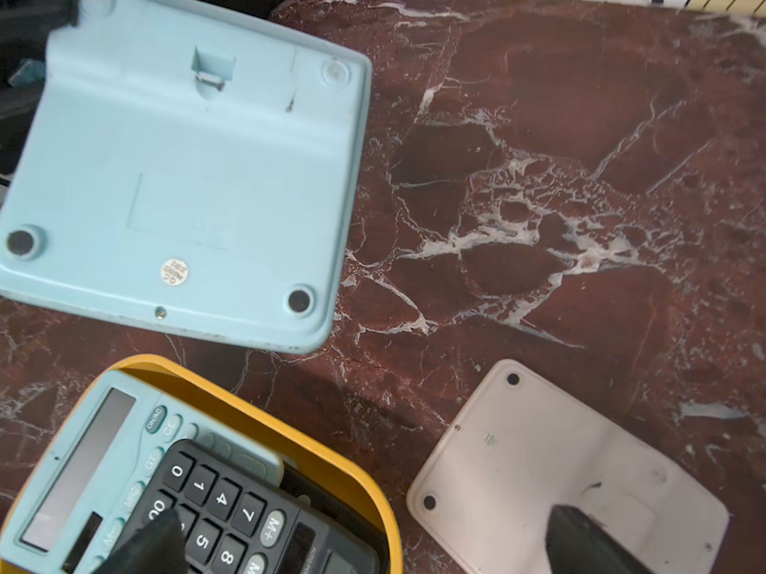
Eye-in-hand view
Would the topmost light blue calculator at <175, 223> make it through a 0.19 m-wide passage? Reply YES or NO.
YES
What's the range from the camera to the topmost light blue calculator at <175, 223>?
I'd estimate 0.134 m.
